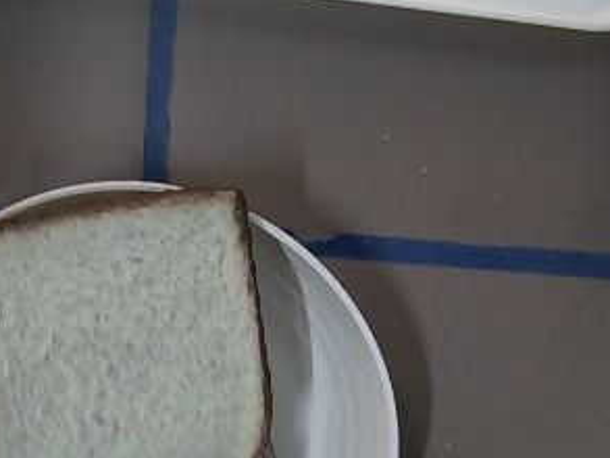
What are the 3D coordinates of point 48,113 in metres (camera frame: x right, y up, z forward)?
(-0.097, 0.043, 0.378)

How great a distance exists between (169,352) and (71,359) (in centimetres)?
3.4

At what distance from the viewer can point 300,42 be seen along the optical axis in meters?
0.37

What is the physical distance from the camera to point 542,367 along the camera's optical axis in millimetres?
374

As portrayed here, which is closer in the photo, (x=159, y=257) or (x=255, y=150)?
(x=159, y=257)

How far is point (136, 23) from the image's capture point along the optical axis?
0.37m

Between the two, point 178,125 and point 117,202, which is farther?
point 178,125

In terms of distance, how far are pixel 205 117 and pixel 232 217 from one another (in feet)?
0.19

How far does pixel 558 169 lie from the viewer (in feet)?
1.20

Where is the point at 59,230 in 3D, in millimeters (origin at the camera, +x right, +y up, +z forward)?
(-83, -1, 333)

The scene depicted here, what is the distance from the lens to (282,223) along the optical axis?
37.7 centimetres

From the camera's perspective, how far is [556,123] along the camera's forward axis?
0.36m

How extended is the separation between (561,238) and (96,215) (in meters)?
0.17

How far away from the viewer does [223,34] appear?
1.215 ft

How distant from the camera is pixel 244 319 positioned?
13.44 inches

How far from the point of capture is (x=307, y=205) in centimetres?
37.5

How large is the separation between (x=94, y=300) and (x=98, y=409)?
0.04 m

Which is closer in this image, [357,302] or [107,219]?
[107,219]

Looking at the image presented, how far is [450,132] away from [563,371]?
0.339 feet

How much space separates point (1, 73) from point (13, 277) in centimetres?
8.7

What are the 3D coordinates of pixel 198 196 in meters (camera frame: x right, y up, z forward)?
(-0.036, 0.011, 0.333)
